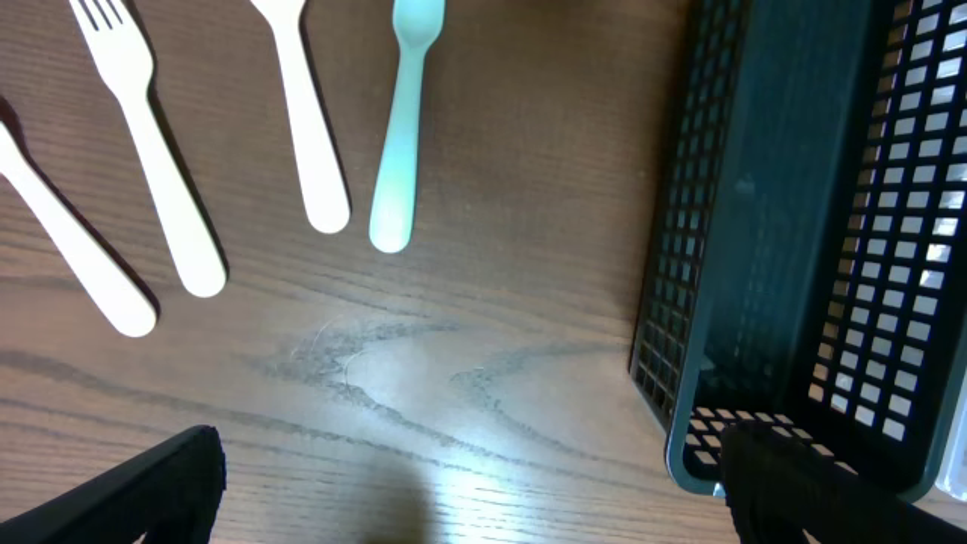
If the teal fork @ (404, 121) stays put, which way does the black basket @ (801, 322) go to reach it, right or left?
left
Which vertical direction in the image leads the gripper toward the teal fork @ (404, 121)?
up
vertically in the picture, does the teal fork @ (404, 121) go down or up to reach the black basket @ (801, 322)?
down
